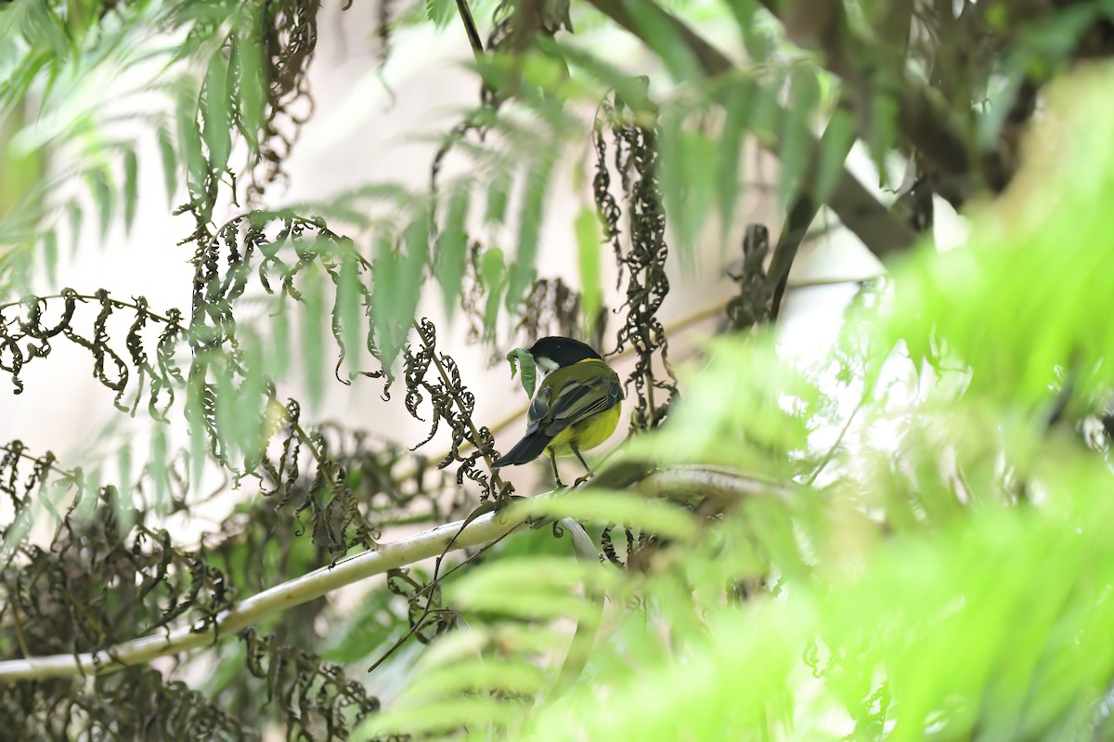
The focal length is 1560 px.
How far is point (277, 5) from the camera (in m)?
0.948
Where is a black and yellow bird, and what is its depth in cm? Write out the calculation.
Position in the image: (567, 403)
Edge pixels: (553, 478), (589, 346)
Span in pixels = √((589 - 553)² + (478 - 346)²) = 137 px
Actual span ≈ 7.6 cm
Distance from the camera = focal length × actual span / span in pixels = 1560 × 7.6 / 137 = 86.5 cm
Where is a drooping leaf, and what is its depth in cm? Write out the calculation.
Position in the image: (528, 233)
Edge pixels: (512, 311), (542, 157)
Span in pixels = √((542 - 512)² + (311 - 157)²) = 157 px
Actual span ≈ 7.7 cm
Distance from the camera = focal length × actual span / span in pixels = 1560 × 7.7 / 157 = 76.5 cm
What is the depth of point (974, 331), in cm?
63.5
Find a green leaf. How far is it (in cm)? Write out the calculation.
Position in the image: (731, 150)
Edge pixels: (722, 246), (742, 79)
Span in pixels = √((742 - 722)² + (246 - 79)²) = 168 px
Actual span ≈ 8.2 cm
Distance from the camera = focal length × actual span / span in pixels = 1560 × 8.2 / 168 = 76.1 cm
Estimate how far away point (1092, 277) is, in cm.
59.8
